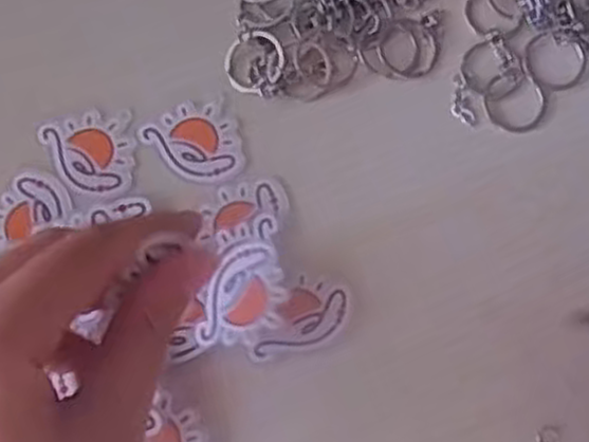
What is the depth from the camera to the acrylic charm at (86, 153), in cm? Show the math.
Edges: (38, 140), (136, 140)
Real size across the view ≈ 3.7 cm
Size in pixels = 136 - 38 = 98 px
Focal length ≈ 830 px
Depth = focal length × real size / size in pixels = 830 × 3.7 / 98 = 31.3 cm
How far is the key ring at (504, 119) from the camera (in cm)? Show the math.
Edges: (491, 124), (547, 92)
Real size across the view ≈ 2.5 cm
Size in pixels = √((547 - 491)² + (124 - 92)²) = 64 px
Depth = focal length × real size / size in pixels = 830 × 2.5 / 64 = 32.4 cm
